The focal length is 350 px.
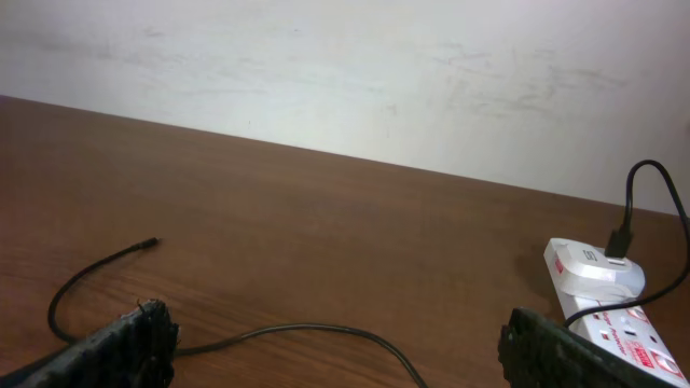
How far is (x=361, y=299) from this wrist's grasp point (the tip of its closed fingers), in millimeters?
253

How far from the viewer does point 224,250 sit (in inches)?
15.16

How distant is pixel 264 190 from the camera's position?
0.510m

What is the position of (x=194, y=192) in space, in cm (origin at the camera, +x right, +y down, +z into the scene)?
(-20.6, -0.1, 48.8)

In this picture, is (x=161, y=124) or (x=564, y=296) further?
(x=161, y=124)

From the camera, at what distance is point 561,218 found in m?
0.506

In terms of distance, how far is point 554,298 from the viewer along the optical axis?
0.359 metres

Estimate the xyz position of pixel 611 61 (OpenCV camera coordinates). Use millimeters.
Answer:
(375, -183, 482)

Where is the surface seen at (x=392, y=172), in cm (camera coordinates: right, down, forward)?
(8.7, -3.5, 59.9)

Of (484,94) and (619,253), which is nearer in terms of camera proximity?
(619,253)

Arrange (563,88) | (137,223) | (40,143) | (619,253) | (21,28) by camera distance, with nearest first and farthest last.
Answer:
1. (619,253)
2. (137,223)
3. (563,88)
4. (40,143)
5. (21,28)

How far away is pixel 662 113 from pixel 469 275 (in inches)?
15.41

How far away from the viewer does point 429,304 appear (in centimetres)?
33.8

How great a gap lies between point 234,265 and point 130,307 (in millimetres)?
98

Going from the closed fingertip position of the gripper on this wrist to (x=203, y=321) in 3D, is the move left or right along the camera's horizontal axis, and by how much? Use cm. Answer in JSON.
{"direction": "left", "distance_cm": 11.9}

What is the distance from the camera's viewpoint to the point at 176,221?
42.5 cm

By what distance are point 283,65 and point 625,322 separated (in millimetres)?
567

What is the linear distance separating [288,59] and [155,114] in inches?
12.56

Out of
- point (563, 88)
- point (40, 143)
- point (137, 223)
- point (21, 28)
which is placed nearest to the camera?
point (137, 223)

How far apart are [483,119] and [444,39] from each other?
138 mm

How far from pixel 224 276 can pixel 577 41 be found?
549 millimetres

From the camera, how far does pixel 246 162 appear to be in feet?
1.926

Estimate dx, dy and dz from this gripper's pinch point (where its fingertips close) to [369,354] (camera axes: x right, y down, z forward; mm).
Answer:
(22, 97, 191)

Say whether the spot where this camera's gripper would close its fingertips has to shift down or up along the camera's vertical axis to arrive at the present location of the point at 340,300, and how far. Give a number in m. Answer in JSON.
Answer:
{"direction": "down", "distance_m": 0.067}

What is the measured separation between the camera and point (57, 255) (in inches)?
14.00

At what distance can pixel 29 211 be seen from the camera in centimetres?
41.9

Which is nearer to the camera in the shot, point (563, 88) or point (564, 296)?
point (564, 296)
